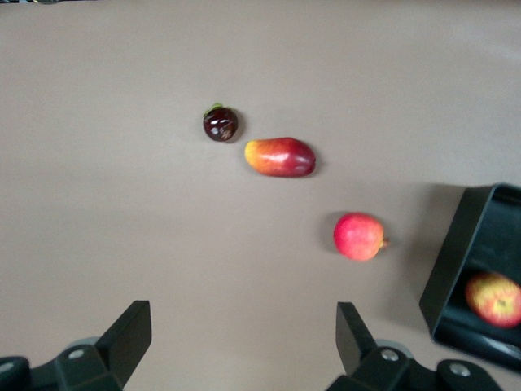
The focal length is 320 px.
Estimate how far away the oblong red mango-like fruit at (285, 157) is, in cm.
53.2
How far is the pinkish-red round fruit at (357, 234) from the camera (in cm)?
48.0
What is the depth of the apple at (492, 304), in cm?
47.1
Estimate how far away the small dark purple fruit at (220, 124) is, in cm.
56.5
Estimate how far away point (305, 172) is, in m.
0.519
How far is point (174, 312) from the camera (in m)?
0.638
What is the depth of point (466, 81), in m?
0.496
